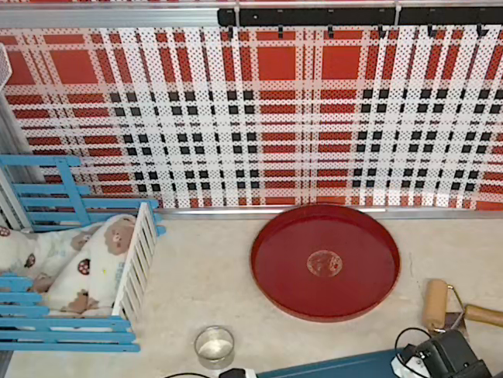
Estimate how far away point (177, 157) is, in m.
1.19
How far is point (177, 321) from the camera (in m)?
1.06
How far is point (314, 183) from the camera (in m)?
1.27
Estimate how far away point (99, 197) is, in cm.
127.0
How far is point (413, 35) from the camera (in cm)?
97.2
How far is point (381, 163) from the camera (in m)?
1.21
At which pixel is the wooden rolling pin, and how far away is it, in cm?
(444, 310), 105.2 cm
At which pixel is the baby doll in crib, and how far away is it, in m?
(77, 269), 1.055 m
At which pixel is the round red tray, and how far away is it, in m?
(334, 263), 1.143 m
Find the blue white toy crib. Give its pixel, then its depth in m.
(20, 260), 1.059 m
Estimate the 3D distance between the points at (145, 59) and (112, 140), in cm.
21.0
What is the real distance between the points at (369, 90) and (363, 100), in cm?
2.4
